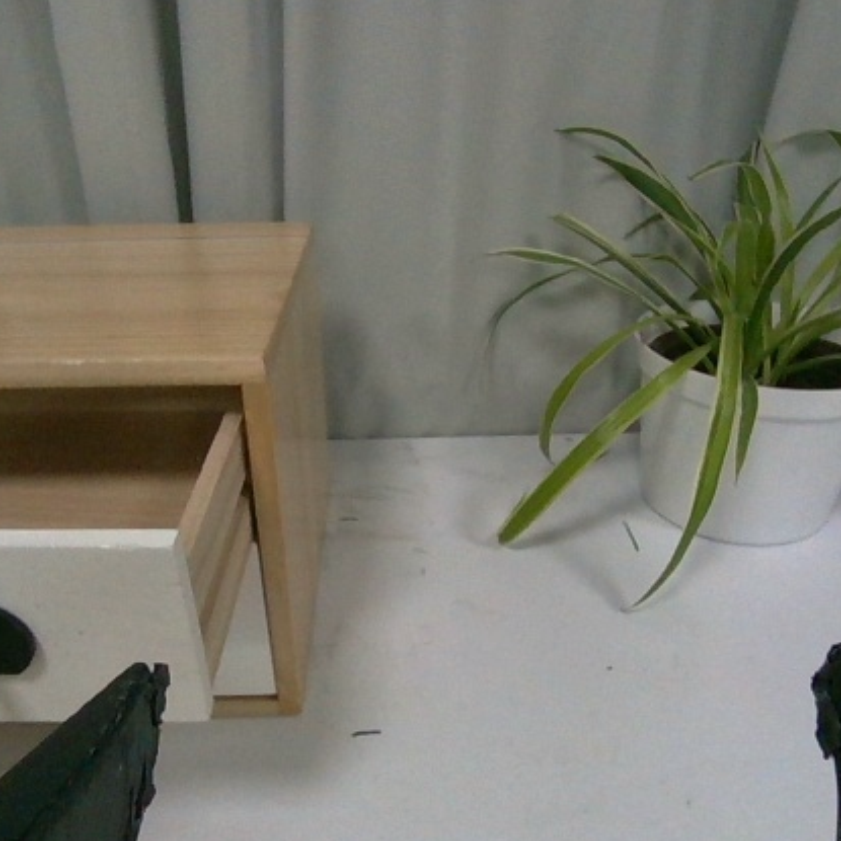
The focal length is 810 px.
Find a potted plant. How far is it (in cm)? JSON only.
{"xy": [771, 363], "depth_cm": 57.3}
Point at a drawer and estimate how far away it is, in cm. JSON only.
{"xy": [88, 511], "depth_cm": 37.9}
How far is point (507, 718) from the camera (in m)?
0.438
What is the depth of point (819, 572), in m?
0.541
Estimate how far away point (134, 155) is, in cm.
55.9
